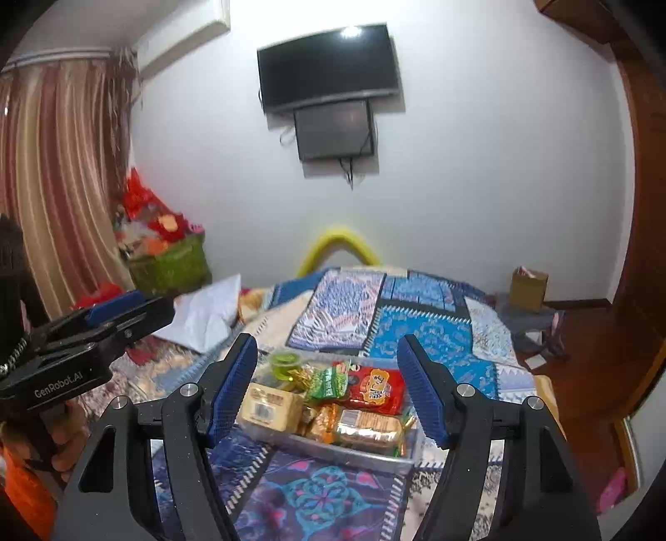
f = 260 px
Let me know whether the green packet at (328, 385) is farther from the camera than 30 inches. Reply YES or NO.
NO
how far between the red packet at (374, 389) and the tan wrapped cake at (271, 406)
Looks like 5.5 inches.
So how far is the spot at (196, 304) from the green packet at (328, 385)?
Around 34.9 inches.
Camera-to-green jelly cup at (285, 363) range?
The green jelly cup at (285, 363) sits about 15.2 inches away.
Would you say the red packet at (374, 389) lies more than 6.3 inches from where the camera is? Reply YES or NO.
YES
